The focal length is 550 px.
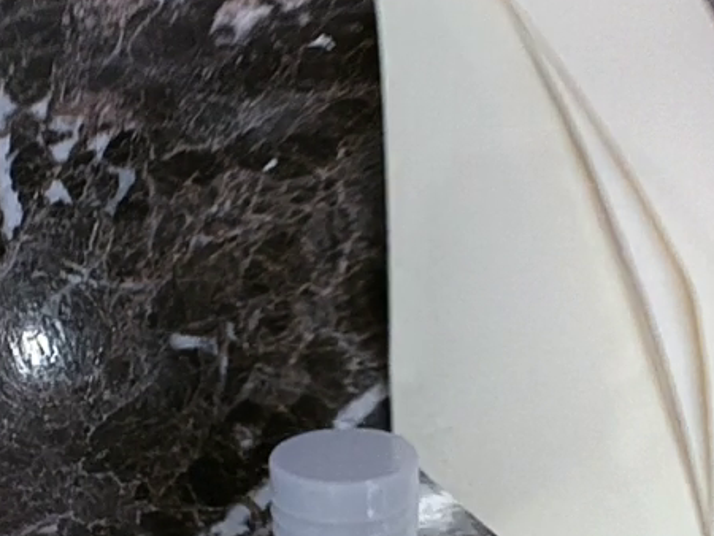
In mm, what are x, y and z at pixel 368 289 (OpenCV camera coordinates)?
(3, 5, 129)

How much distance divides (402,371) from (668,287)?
3.42 inches

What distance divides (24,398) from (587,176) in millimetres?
159

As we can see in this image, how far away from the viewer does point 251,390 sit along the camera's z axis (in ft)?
0.403

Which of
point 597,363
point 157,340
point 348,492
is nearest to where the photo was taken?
point 348,492

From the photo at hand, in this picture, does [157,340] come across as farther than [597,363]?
No

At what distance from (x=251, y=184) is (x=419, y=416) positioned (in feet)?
0.226

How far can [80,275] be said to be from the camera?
0.117 m

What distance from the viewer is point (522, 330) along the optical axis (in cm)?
13.6

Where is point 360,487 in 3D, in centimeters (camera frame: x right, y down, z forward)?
(0.1, 3.0, 7.1)

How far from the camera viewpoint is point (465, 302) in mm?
133

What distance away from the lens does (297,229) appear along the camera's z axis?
0.127 meters

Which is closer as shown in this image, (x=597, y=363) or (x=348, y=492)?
(x=348, y=492)

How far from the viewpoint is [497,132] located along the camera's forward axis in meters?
0.138

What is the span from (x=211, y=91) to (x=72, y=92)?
3.6 centimetres

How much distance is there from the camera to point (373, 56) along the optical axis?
0.438 ft

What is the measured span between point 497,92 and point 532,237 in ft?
0.131

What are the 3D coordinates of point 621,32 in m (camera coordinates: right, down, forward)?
(0.085, -0.075, 0.149)

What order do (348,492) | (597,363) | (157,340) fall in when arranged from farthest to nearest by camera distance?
(597,363)
(157,340)
(348,492)

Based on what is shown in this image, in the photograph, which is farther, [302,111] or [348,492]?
[302,111]

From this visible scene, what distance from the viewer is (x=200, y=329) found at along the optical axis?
0.122 meters

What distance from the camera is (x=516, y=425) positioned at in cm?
13.4

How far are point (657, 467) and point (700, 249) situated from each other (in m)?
0.069
